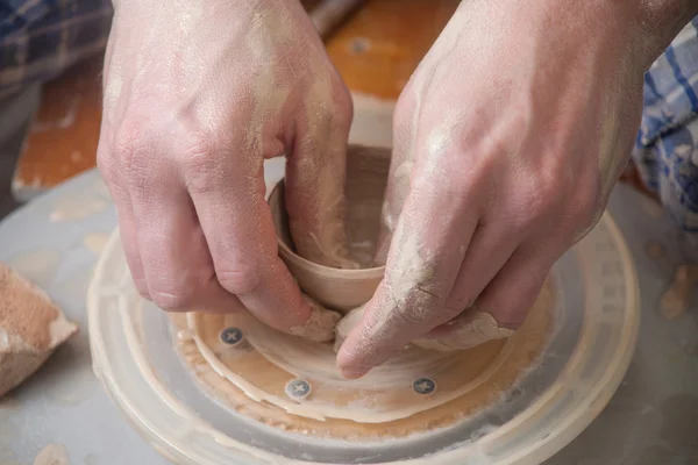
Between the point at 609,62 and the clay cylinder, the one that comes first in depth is the point at 609,62.
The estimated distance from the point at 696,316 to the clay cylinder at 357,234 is 17.6 centimeters.
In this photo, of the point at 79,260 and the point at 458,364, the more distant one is the point at 79,260.
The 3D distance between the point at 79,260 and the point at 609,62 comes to 29.4 centimeters.
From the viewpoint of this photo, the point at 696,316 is 51.0 centimeters away.
